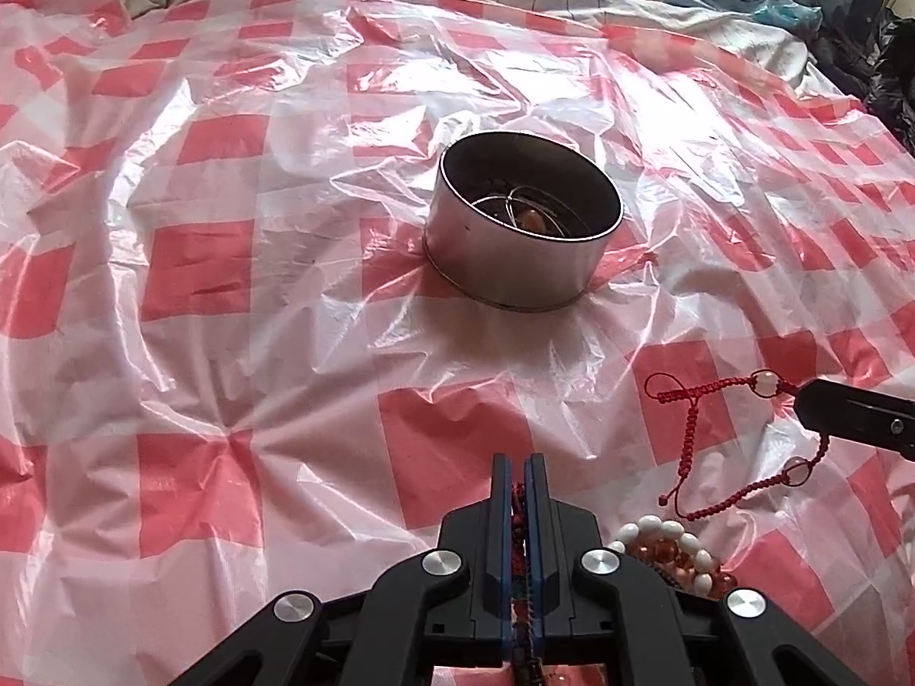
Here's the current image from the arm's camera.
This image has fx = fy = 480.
How broad is the steel bowl? (Unit: metres) Return JSON.
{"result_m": 0.085}
which of the red-and-white checked plastic sheet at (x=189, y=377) and the steel bowl does the camera see from farther away
Return JSON.
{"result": "steel bowl"}
